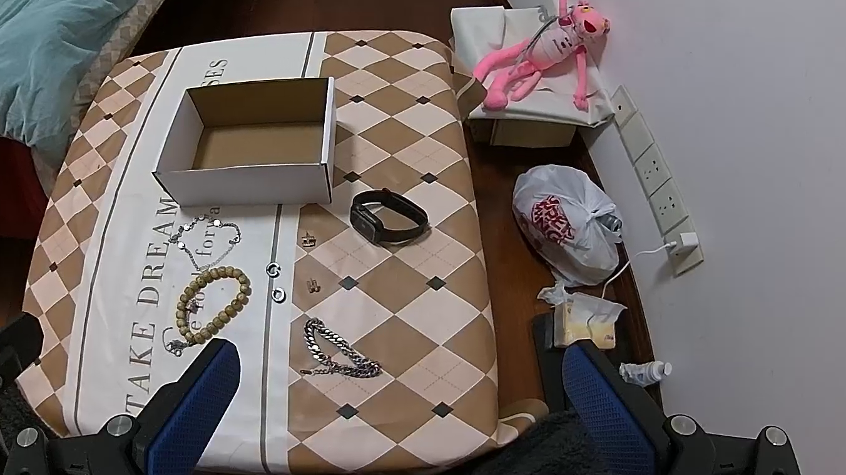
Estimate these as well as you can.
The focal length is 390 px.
Euclidean distance the wall socket strip seen at (666, 203) to the white plastic bag seen at (559, 205): 24.3 cm
Euclidean distance the black watch seen at (364, 220) to the pink plush toy seen at (583, 25): 74.3 cm
the black watch width (real): 7.7 cm
depth to the box: 42.9 cm
